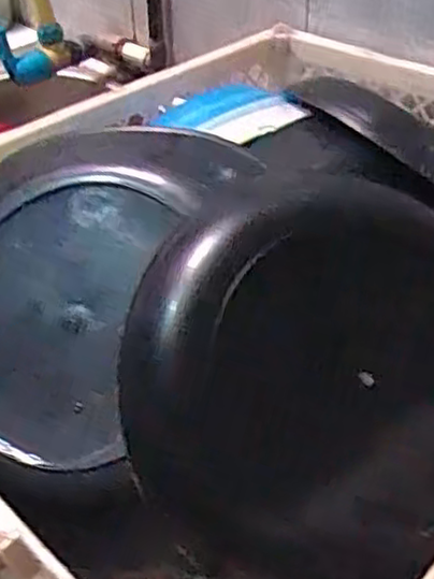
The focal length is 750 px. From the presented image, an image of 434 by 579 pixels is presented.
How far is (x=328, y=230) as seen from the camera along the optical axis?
395 millimetres

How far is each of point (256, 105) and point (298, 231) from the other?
0.150 metres

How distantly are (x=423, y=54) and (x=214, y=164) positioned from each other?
31.2 centimetres

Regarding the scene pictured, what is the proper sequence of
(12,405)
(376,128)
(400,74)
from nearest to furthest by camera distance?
(12,405)
(376,128)
(400,74)

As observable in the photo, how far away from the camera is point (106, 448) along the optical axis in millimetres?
366

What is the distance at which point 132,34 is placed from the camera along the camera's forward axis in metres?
0.866

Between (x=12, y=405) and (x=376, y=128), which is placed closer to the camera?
(x=12, y=405)

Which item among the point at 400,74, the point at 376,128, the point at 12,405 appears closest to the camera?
the point at 12,405

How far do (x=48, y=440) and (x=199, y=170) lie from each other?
0.165 m

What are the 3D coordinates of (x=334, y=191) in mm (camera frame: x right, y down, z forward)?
(63, -52, 403)

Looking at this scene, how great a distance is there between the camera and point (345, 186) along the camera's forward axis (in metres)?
0.405

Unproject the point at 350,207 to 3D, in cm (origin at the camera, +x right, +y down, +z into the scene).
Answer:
(7.0, -4.3, 39.7)

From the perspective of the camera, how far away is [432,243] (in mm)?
400

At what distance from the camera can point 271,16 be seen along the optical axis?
72.6cm

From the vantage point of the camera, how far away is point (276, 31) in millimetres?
688

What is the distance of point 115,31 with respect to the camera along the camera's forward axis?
0.880 metres

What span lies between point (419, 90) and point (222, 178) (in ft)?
0.932

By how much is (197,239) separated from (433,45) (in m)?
0.346

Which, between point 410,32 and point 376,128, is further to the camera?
point 410,32

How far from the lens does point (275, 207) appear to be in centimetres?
39.9

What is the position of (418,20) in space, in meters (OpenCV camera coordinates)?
(0.168, -0.225, 0.629)

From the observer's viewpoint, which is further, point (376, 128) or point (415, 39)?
point (415, 39)

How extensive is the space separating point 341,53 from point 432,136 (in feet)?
0.793
